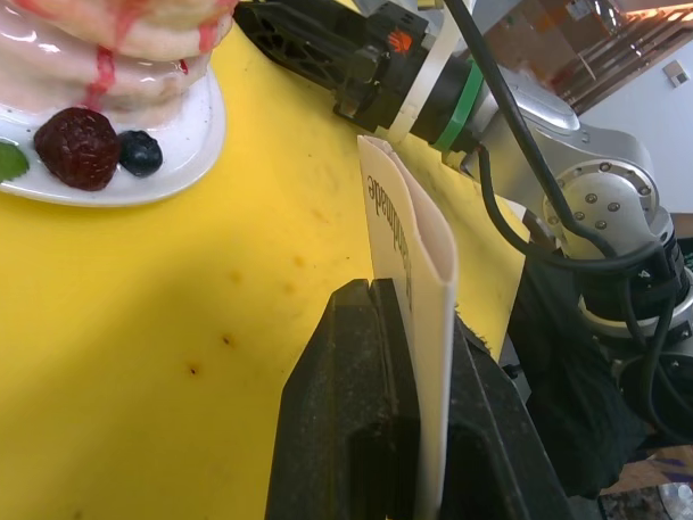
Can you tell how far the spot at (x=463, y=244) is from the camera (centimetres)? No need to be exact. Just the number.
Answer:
29
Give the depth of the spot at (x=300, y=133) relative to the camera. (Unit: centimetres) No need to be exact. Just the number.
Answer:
22
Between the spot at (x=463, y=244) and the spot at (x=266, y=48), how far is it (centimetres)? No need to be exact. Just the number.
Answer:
16
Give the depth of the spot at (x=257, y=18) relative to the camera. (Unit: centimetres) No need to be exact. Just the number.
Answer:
22
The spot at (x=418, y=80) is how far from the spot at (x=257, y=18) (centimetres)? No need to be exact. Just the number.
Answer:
9
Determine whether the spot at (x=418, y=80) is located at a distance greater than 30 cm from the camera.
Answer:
Nope.
